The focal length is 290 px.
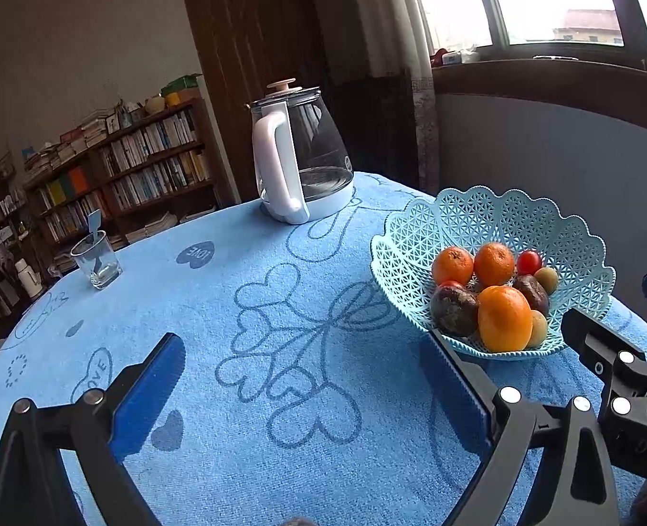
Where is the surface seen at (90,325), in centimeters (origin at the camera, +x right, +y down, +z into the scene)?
(-30.2, 8.6, 28.8)

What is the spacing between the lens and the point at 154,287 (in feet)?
1.12

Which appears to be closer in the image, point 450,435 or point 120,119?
point 450,435

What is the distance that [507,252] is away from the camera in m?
0.22

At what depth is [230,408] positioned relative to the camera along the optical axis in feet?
0.62

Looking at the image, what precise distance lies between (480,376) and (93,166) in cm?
217.2

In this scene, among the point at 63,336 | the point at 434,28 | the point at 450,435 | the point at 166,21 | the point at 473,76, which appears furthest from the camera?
the point at 166,21

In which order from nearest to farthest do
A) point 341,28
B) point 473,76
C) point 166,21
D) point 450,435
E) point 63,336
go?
point 450,435, point 63,336, point 473,76, point 341,28, point 166,21

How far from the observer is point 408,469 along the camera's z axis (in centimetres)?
13.2

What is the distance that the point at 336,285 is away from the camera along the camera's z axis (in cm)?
28.6

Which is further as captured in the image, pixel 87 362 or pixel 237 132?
pixel 237 132

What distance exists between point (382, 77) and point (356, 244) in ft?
3.39

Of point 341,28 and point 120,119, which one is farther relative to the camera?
point 120,119

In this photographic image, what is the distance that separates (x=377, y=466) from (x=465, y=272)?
0.17m

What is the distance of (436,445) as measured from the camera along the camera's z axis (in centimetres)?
14.2

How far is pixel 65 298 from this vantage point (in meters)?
0.36

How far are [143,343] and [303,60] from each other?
1907mm

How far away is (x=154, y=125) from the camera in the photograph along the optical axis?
1.46 m

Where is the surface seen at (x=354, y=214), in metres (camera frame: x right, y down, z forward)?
(0.043, -0.068, 0.409)

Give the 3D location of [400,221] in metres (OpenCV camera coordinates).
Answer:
(0.075, -0.039, 0.276)

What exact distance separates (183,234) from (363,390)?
0.42m

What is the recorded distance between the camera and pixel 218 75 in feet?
5.00

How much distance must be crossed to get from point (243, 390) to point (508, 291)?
196mm
